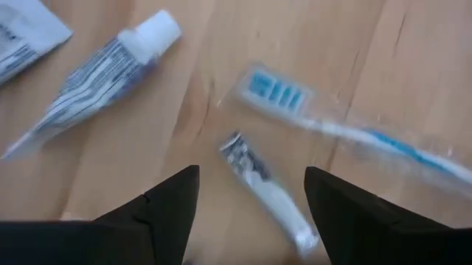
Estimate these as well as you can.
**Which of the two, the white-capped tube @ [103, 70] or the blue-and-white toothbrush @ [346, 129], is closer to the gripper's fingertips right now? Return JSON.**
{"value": "blue-and-white toothbrush"}

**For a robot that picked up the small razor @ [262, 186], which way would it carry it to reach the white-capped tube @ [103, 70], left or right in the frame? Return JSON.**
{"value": "left"}

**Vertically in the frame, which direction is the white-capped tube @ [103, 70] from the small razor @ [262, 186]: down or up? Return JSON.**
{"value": "up"}

